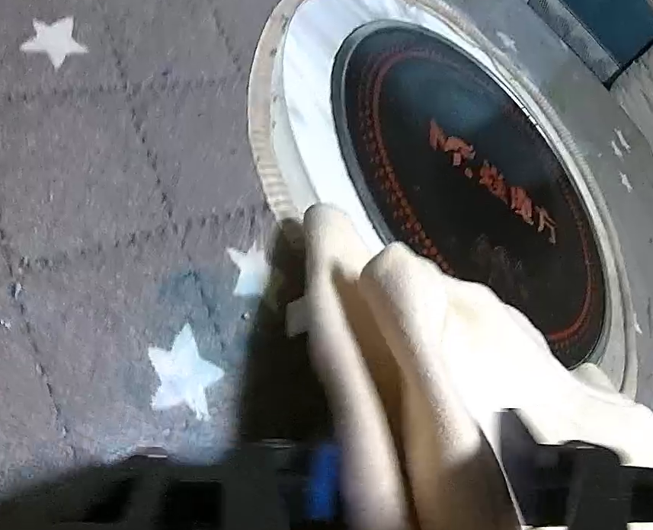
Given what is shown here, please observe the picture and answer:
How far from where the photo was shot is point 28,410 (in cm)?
12.2

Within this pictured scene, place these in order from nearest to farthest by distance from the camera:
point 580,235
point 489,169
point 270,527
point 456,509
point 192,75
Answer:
point 270,527, point 456,509, point 192,75, point 489,169, point 580,235

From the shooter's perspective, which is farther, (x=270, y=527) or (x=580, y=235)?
(x=580, y=235)

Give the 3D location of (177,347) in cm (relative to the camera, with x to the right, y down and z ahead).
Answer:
(-4.2, 2.3, 15.6)

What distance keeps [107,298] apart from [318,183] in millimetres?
103

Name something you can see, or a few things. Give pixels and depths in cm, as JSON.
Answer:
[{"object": "round black cooktop", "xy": [462, 175], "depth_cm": 30.1}, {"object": "cream garment", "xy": [424, 343], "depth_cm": 14.3}, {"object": "grey star-patterned table cover", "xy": [5, 129], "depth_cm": 14.7}]

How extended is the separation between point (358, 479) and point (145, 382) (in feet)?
0.203

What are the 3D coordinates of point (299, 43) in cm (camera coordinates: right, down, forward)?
(-1.6, -10.6, 25.9)

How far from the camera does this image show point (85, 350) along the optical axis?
139mm

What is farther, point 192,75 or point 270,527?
point 192,75

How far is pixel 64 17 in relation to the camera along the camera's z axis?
175 millimetres

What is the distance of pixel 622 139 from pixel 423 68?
348 mm

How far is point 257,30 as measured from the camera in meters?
0.238

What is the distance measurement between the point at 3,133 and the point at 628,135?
2.071ft

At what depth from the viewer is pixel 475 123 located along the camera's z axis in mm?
338

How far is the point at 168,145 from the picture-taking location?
183mm

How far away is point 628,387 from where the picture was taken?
314 millimetres

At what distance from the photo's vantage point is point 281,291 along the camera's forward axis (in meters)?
0.186
